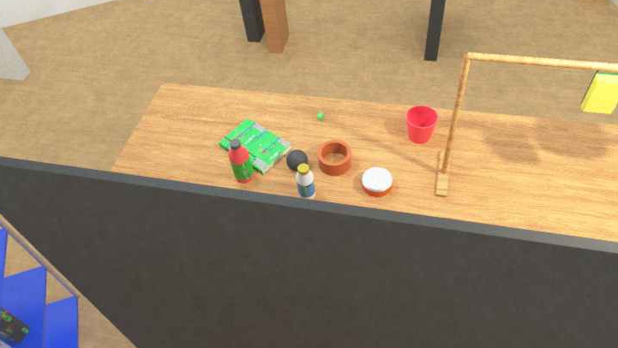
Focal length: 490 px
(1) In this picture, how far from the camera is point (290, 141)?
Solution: 1.52m
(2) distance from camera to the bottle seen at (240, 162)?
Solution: 1.36m
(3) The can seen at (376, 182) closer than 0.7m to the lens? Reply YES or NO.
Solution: NO
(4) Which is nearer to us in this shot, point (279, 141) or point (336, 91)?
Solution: point (279, 141)
